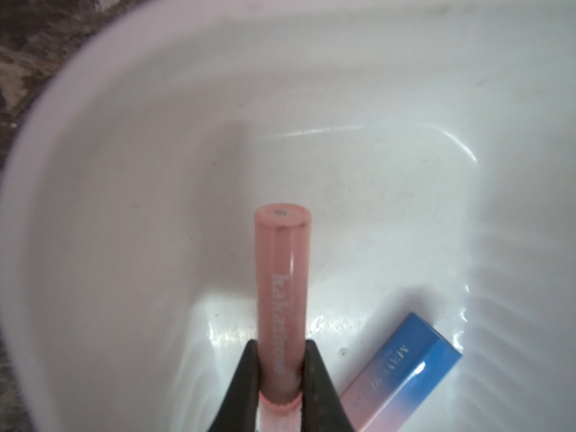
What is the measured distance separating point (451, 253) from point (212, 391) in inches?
5.28

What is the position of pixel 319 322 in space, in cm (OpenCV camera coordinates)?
(1.6, 5.0, 12.2)

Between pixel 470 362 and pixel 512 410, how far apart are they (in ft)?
0.07

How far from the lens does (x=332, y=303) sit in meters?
0.12

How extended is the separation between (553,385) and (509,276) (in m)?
0.04

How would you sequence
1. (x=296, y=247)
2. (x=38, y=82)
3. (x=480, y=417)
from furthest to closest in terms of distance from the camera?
(x=480, y=417)
(x=38, y=82)
(x=296, y=247)

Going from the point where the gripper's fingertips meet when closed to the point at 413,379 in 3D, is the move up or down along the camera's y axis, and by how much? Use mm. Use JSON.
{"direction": "down", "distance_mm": 20}

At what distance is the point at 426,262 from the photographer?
123 mm

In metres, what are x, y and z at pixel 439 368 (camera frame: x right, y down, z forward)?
(0.070, 0.067, 0.115)

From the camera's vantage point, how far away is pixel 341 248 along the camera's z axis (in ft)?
0.38

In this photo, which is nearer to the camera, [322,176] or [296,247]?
[296,247]

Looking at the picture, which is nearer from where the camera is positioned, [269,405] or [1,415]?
[269,405]

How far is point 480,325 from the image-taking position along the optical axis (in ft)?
0.42

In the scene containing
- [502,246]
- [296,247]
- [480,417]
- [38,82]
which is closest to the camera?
[296,247]

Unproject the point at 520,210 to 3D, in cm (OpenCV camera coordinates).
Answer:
(9.6, -0.2, 10.3)

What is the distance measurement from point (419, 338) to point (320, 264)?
2.25 inches

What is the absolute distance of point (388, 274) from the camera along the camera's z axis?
0.399ft

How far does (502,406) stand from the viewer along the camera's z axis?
12.4 cm

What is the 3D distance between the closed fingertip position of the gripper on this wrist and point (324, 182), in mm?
67

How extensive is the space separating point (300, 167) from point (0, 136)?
115 millimetres

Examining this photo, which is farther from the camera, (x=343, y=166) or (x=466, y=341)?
(x=466, y=341)

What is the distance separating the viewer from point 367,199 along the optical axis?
11.0cm

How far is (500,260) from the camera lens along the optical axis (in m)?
0.11

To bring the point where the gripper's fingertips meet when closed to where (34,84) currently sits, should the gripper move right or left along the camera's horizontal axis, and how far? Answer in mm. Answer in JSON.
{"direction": "left", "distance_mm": 91}

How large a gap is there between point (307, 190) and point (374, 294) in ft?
0.20

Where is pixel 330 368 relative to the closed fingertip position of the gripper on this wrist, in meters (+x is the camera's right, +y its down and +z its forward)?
(0.025, 0.026, 0.035)

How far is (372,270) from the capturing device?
0.12m
